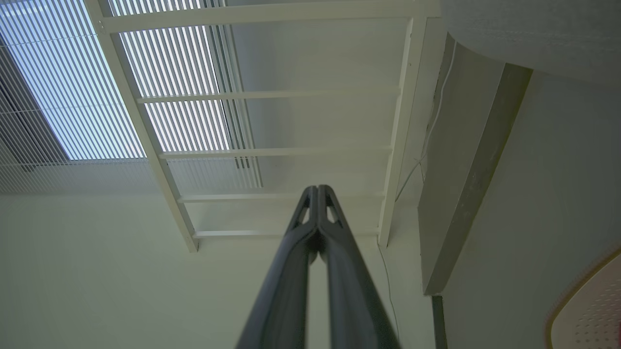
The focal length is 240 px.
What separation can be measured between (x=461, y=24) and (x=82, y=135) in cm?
139.8

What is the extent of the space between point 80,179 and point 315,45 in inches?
51.87

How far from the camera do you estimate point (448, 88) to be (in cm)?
71.2

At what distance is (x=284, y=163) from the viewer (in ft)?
3.365

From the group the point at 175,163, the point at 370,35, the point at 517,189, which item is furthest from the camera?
the point at 175,163

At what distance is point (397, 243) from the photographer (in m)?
1.035

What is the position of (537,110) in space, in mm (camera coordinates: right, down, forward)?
(491, -135, 493)

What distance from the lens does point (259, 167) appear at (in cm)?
101.8

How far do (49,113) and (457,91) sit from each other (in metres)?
1.541

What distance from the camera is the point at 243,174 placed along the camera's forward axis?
38.92 inches

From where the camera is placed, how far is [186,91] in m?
0.759

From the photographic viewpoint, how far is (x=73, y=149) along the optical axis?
104.5cm

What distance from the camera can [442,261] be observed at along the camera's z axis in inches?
35.67

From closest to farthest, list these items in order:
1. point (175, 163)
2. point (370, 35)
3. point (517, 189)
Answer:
point (517, 189)
point (370, 35)
point (175, 163)

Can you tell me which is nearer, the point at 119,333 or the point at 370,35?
the point at 370,35

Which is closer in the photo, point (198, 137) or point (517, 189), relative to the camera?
point (517, 189)

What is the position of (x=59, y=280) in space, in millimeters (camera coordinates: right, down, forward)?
(-1153, 494, 1016)

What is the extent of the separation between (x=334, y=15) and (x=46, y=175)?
1.564 metres

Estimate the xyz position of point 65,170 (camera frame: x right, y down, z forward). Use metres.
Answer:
(-1.215, -0.010, 1.120)

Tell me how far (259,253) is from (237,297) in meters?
0.199

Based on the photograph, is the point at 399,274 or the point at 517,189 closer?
the point at 517,189

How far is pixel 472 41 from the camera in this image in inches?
10.18

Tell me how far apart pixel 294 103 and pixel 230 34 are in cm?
28.6
